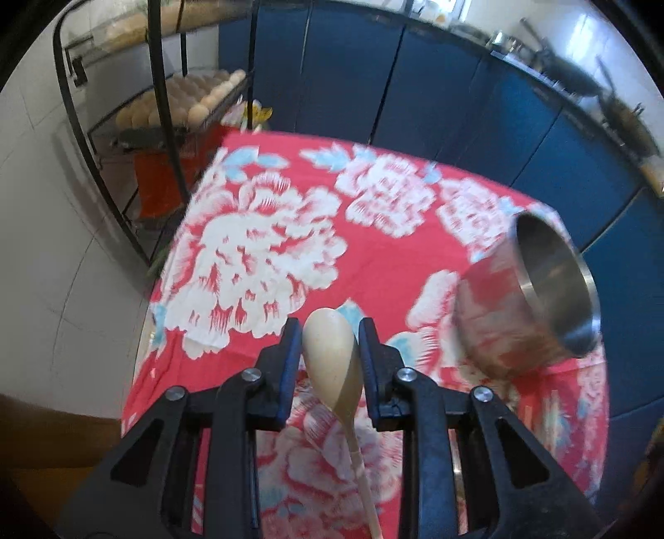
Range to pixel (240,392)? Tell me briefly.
Pixel (240,392) lies at roughly 6.8 cm from the camera.
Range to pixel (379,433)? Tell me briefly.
Pixel (379,433) lies at roughly 13.5 cm from the camera.
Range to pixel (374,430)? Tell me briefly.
Pixel (374,430) lies at roughly 13.6 cm from the camera.
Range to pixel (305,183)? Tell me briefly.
Pixel (305,183) lies at roughly 24.2 cm from the camera.
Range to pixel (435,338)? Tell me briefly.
Pixel (435,338) lies at roughly 17.5 cm from the camera.
